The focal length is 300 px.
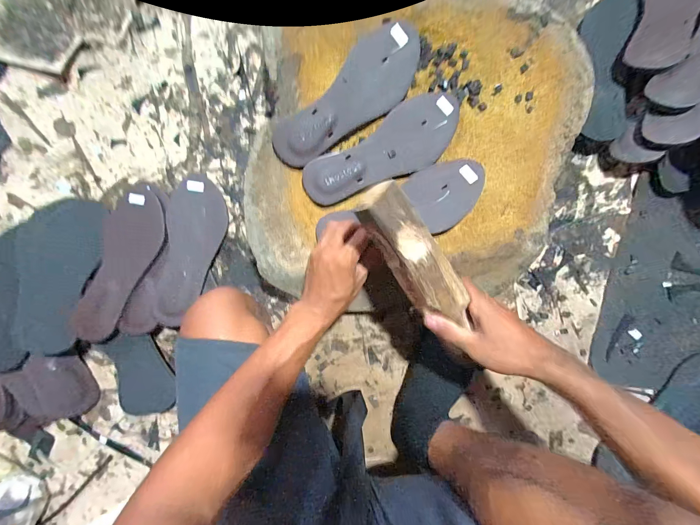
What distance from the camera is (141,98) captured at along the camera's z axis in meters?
0.51

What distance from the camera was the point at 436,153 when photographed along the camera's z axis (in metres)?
0.43

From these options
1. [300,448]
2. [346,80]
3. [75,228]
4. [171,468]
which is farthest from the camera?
[75,228]

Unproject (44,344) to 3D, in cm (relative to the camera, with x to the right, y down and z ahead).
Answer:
(-48.2, 13.0, 47.1)

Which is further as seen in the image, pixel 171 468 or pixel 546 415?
pixel 546 415

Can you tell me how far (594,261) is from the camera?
0.50 meters

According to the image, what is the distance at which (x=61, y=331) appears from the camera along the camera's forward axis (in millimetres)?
468

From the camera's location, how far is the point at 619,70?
1.509ft

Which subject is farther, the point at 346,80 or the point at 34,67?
the point at 34,67

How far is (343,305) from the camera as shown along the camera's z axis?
1.213ft

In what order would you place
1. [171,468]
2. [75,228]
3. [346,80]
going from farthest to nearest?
[75,228]
[346,80]
[171,468]

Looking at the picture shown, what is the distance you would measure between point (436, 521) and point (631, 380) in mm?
449

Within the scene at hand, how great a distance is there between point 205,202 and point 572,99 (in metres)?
0.57

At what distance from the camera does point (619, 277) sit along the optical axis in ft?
1.62

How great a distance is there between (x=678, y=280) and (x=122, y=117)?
0.97m

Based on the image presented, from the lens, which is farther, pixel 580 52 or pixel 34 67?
pixel 34 67

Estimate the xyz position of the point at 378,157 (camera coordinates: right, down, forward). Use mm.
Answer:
(41, -152, 429)

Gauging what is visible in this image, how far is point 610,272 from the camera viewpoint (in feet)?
1.62

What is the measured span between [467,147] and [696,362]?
51.4cm

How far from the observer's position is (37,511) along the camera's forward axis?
0.52m

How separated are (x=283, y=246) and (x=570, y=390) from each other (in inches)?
14.60

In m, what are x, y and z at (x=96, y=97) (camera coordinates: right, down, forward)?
(-0.433, -0.281, 0.510)

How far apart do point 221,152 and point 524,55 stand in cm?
48.5
